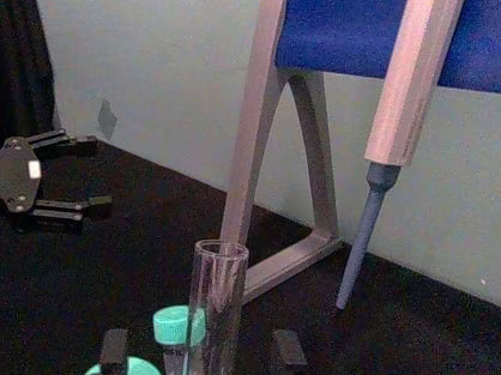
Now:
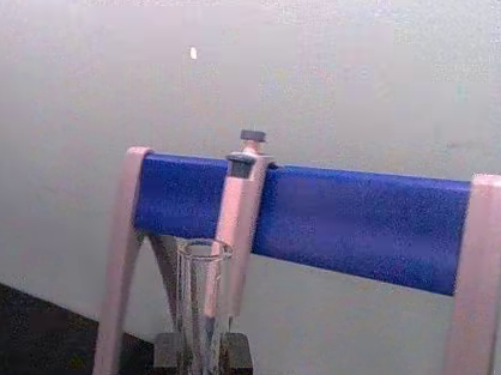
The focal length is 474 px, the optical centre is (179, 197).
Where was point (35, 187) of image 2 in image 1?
[161, 46]
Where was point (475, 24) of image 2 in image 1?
out of view
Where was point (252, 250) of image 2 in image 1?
[439, 82]
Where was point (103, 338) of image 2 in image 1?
[233, 195]
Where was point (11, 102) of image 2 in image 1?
out of view
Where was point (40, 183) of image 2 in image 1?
[166, 41]
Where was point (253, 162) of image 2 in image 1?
out of view
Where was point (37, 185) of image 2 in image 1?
[164, 43]
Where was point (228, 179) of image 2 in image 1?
out of view
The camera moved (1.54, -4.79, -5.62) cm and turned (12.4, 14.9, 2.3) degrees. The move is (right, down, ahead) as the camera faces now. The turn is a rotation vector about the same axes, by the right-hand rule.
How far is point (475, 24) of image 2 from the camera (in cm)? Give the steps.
Match in image 1: out of view, so can't triangulate
Estimated depth ≈ 34.7 cm
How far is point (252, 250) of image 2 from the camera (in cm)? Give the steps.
Match in image 1: (439, 82)
Lens distortion: small
Corrected for the turn = (439, 82) rotated by (-12.4, -14.9, -2.3) degrees = (289, 186)
Parallax in y = 186 - 250 = -64 px
Pixels from centre = 186 - 197 = -11 px
Depth = (focal length · move down - pixels from centre · move ahead) / parallax = (474 · (-4.79) - (-11) · (-5.62)) / (-64) = (-2270.46 - 61.82) / (-64) = -2332.28 / (-64) = 36.4 cm
